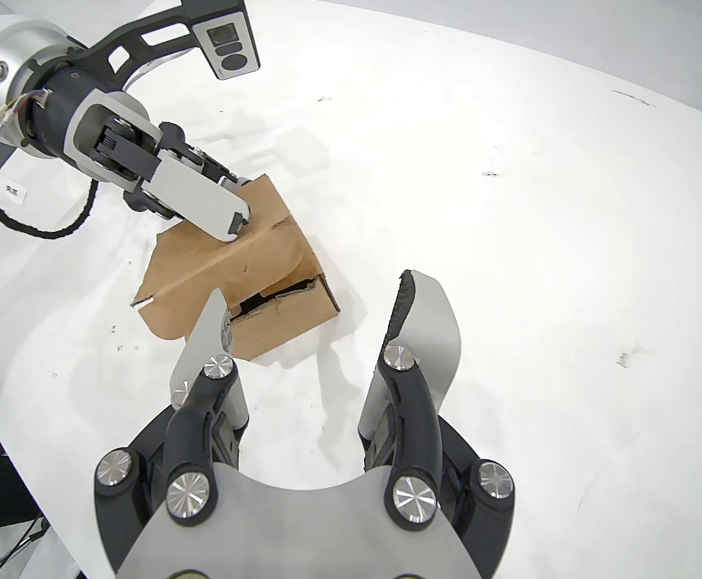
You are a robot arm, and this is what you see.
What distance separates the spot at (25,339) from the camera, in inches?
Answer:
About 10.2 in
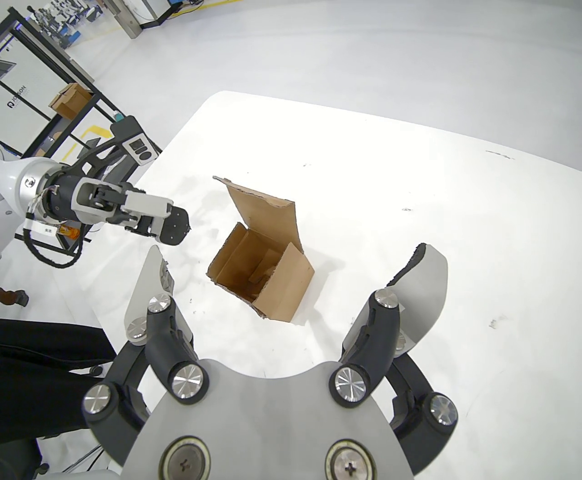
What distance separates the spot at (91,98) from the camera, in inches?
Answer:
About 39.7 in
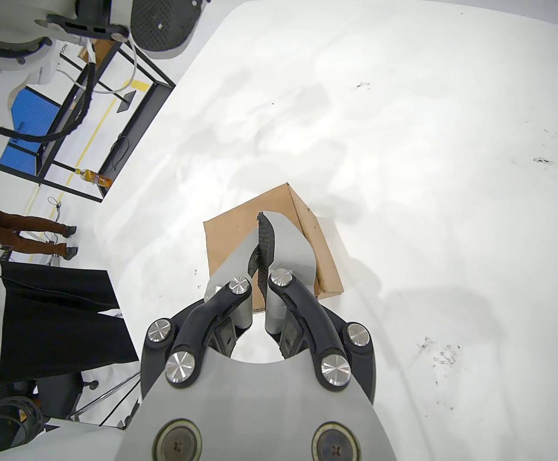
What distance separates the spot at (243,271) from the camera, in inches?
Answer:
About 3.7 in
